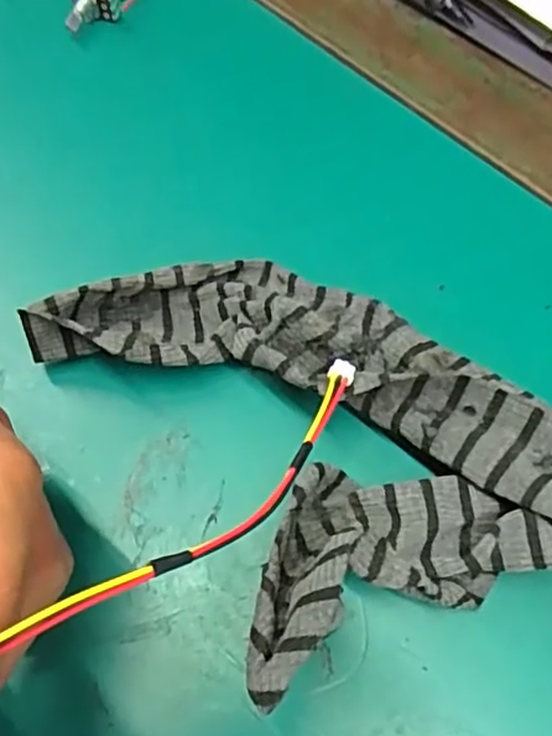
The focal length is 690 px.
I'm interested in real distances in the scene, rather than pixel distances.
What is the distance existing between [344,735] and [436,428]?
92mm

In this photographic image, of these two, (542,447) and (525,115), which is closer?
(542,447)

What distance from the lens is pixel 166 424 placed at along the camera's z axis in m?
0.232

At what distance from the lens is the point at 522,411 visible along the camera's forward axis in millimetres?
201

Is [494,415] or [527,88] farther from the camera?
[527,88]

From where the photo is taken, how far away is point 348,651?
0.656 ft

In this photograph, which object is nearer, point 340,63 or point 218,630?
point 218,630

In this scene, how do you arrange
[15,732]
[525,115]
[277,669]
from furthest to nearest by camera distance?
[525,115], [15,732], [277,669]

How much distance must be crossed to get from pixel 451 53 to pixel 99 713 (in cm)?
28.7

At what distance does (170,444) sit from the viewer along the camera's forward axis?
8.99 inches

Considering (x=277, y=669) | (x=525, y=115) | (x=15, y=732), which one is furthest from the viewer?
(x=525, y=115)

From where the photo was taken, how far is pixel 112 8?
314mm

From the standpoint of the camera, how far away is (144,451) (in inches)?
8.98

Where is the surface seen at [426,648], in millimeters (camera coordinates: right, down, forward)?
(44, 82, 202)

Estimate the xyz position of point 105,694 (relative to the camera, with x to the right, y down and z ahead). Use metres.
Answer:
(-0.049, 0.095, 0.197)

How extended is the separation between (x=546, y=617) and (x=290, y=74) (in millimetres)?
247

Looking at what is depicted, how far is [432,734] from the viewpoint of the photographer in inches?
7.60

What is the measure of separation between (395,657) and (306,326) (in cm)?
10.3

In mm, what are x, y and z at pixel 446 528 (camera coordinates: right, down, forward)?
(49, 46, 200)

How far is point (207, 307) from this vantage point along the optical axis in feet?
0.802

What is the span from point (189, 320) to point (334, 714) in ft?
0.446

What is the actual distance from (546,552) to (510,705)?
1.85 inches

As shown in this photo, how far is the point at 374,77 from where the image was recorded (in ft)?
0.980
